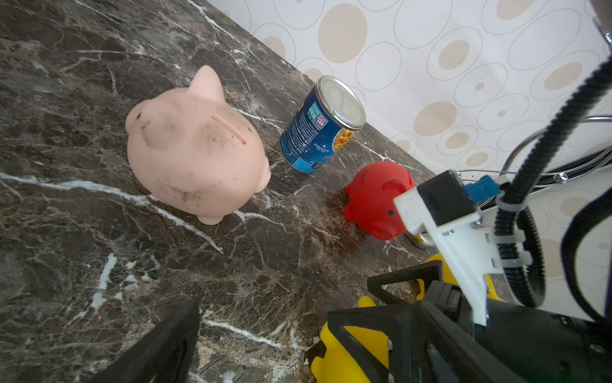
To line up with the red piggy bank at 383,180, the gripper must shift right.
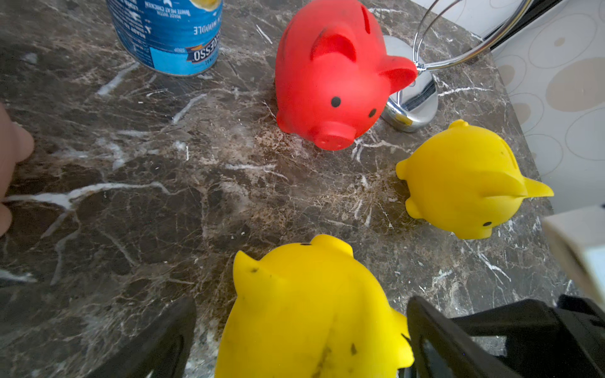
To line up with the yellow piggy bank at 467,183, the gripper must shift right.
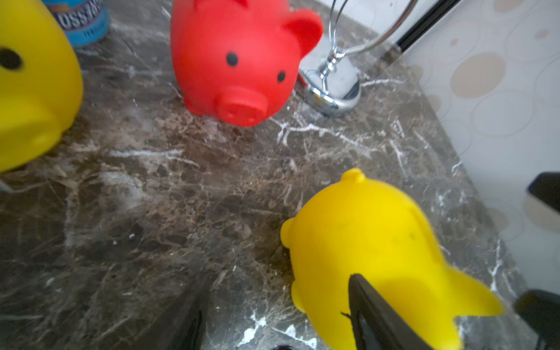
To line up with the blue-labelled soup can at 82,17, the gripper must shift left.
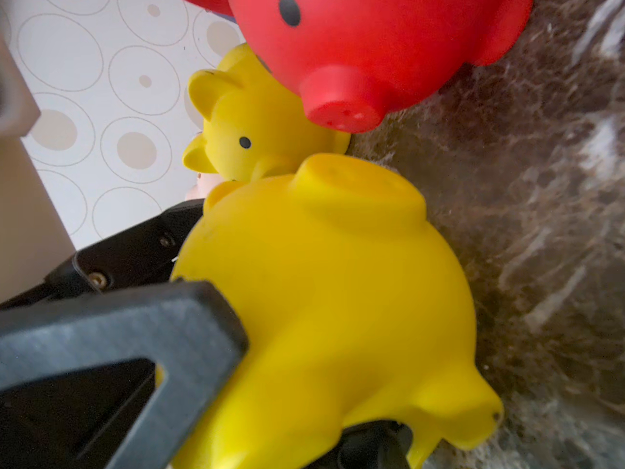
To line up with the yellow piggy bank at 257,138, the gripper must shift left.
